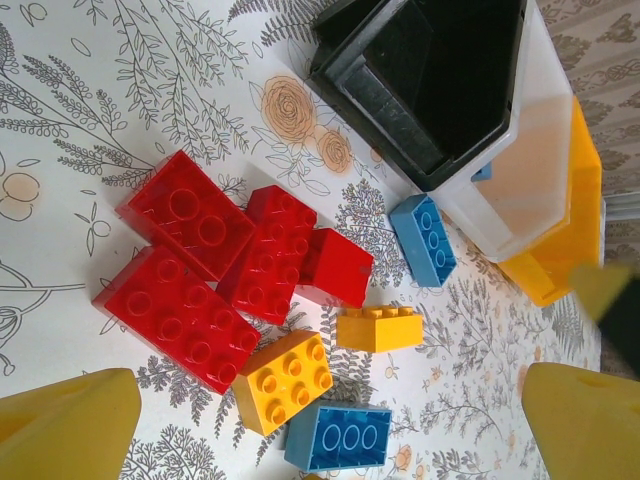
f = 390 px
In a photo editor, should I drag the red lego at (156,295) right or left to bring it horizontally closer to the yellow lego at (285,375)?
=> right
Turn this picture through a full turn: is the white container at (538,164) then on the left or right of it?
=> right
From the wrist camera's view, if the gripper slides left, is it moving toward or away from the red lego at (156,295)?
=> toward
